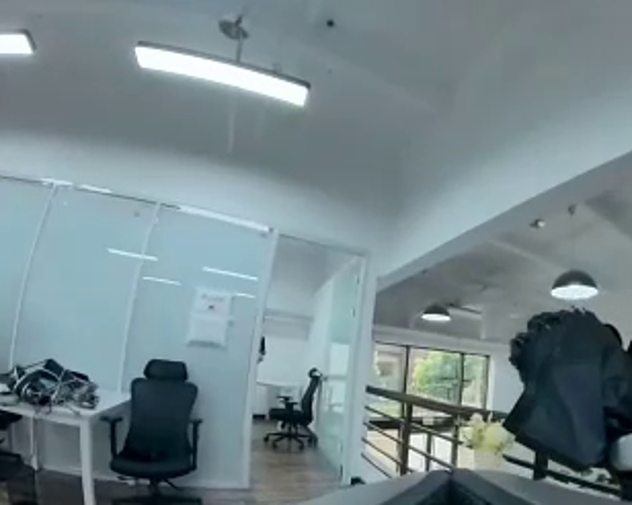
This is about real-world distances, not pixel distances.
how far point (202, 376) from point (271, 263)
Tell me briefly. The Euclidean distance from point (202, 376) to point (271, 263) measures 1.17 meters.
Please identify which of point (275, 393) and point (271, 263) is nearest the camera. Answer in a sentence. Of point (275, 393) and point (271, 263), nearest the camera position is point (271, 263).
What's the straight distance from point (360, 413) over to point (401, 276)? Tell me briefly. The distance of point (360, 413) from point (401, 276) is about 1.45 meters.
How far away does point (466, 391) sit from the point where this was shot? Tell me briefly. The range from the camera to point (466, 391) is 6.09 meters.
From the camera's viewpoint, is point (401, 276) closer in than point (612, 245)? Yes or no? Yes.
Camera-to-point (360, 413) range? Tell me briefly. Point (360, 413) sits 2.78 meters from the camera.
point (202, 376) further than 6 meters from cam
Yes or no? No.
